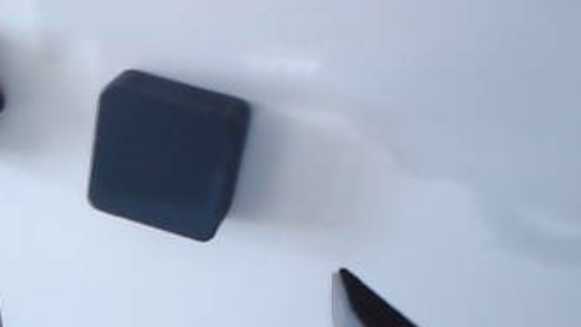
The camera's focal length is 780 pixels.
The breadth of the cube seen at [165, 154] is about 0.03 metres.
